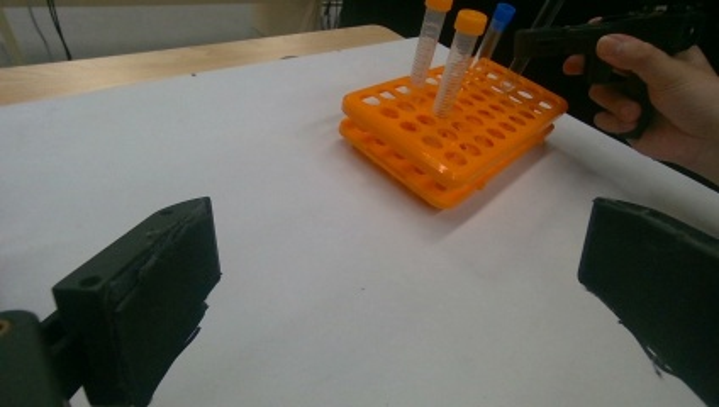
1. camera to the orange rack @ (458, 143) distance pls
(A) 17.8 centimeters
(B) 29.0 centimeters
B
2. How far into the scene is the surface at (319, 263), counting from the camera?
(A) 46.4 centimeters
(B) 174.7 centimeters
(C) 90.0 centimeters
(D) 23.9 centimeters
D
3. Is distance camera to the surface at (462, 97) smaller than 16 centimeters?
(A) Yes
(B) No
B
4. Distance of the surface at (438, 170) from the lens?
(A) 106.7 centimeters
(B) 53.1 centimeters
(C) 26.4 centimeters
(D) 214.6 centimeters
C
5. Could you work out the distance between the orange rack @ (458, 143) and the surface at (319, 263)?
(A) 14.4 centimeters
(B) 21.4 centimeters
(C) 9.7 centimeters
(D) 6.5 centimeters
A
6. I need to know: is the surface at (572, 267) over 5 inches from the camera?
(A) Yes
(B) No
A
